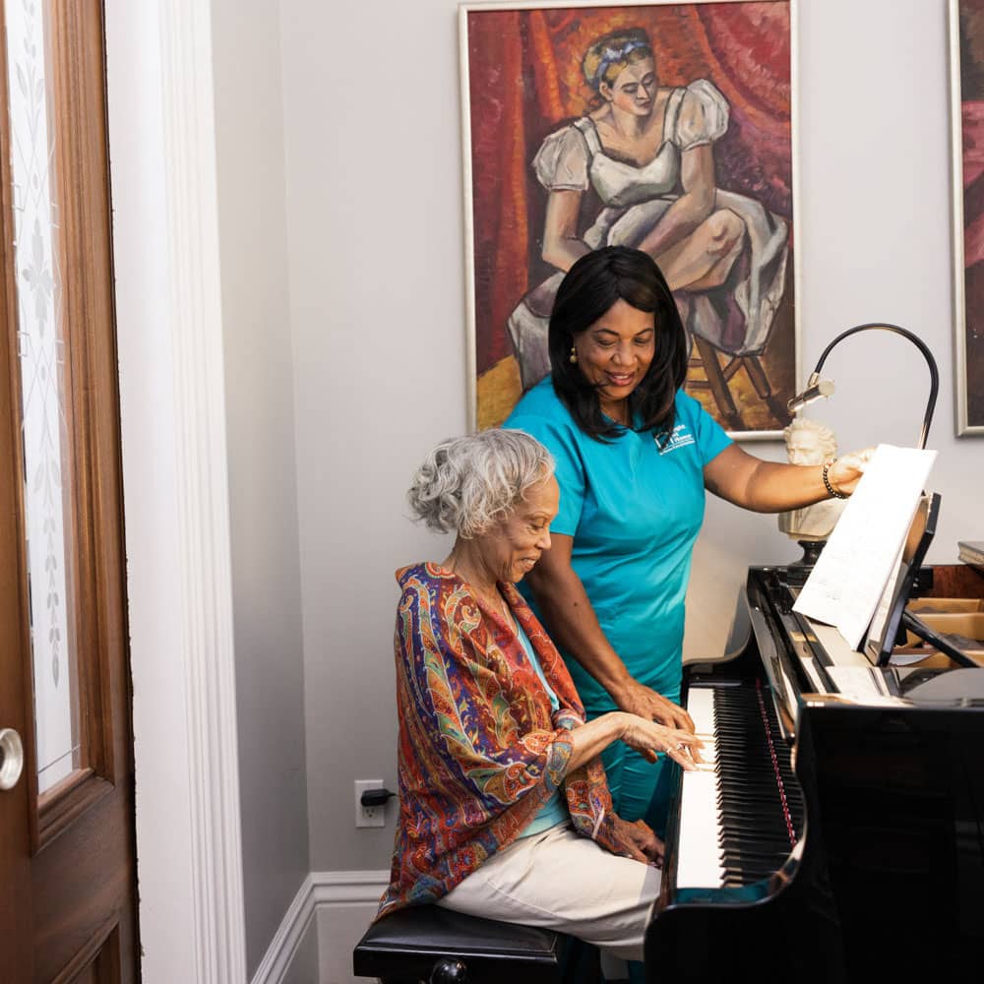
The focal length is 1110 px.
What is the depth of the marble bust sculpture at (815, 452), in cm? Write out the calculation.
Endpoints: (817, 422), (808, 542)
Actual size ≈ 27.5 cm
Apparent size = √((817 - 808)² + (542 - 422)²) = 120 px
Depth = focal length × actual size / apparent size = 1110 × 27.5 / 120 = 254.4 cm
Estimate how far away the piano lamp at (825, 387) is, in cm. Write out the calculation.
Endpoints: (787, 403), (928, 438)
Actual size ≈ 28.5 cm
Apparent size = √((928 - 787)² + (438 - 403)²) = 145 px
Depth = focal length × actual size / apparent size = 1110 × 28.5 / 145 = 218.2 cm
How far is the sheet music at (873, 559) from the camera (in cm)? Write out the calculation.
Endpoints: (915, 448), (827, 624)
Actual size ≈ 32.5 cm
Apparent size = √((915 - 827)² + (624 - 448)²) = 197 px
Depth = focal length × actual size / apparent size = 1110 × 32.5 / 197 = 183.1 cm
